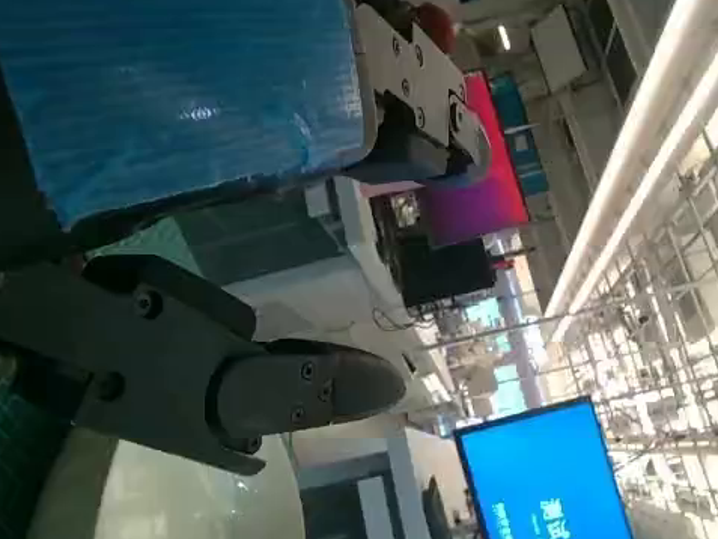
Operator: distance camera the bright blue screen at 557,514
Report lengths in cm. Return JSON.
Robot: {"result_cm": 138.1}
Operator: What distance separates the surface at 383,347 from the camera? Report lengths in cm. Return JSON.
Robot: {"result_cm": 316.9}
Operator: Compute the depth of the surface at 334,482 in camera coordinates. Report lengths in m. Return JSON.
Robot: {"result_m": 1.554}
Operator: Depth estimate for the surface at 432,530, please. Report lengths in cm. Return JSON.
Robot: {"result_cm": 141.1}
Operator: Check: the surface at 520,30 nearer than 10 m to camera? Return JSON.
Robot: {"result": true}
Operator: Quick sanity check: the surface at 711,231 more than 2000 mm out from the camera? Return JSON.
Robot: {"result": true}
